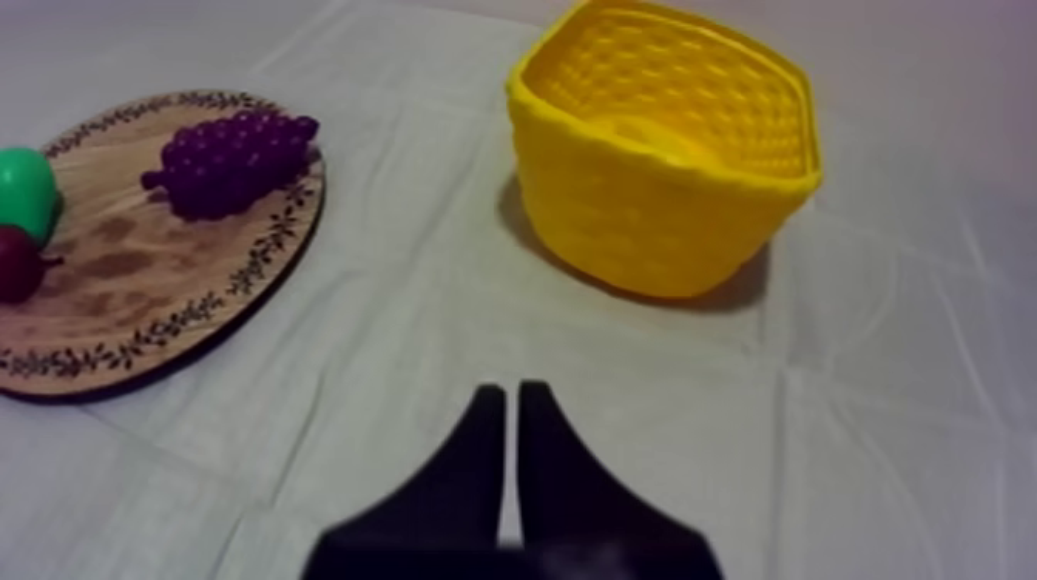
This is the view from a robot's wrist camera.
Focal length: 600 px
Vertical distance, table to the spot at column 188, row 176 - 4 centimetres
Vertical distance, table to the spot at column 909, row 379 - 0 centimetres
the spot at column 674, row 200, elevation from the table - 9 centimetres
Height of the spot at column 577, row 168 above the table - 9 centimetres
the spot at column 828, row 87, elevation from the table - 3 centimetres
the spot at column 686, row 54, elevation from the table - 8 centimetres
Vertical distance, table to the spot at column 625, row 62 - 6 centimetres
